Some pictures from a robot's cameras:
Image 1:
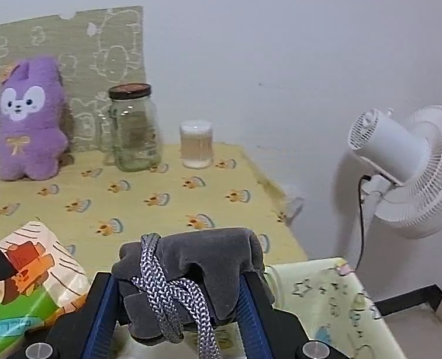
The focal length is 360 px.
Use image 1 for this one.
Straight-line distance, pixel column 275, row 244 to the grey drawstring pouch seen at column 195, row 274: thirty-two centimetres.
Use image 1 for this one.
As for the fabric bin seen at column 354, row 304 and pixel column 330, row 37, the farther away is pixel column 330, row 37.
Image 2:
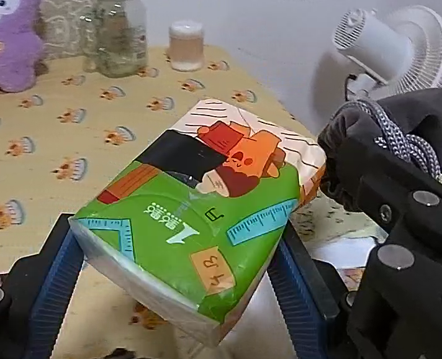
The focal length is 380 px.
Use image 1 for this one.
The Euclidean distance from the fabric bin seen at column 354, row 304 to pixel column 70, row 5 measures sixty-four centimetres.
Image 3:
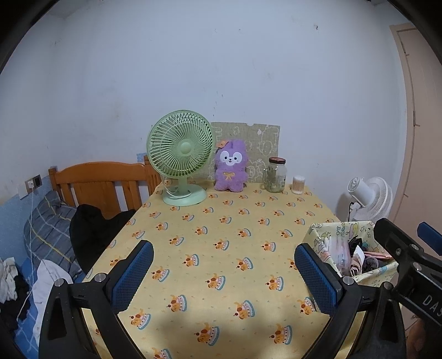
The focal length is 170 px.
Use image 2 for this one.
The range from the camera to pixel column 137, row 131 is forty-four centimetres.
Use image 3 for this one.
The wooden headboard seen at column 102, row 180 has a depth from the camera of seventy-eight centimetres.
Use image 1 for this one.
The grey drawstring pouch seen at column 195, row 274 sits eleven centimetres from the camera.
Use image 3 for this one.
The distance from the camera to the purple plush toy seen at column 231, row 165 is sixty-eight centimetres.
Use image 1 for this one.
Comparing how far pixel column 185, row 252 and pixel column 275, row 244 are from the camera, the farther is pixel column 275, row 244.
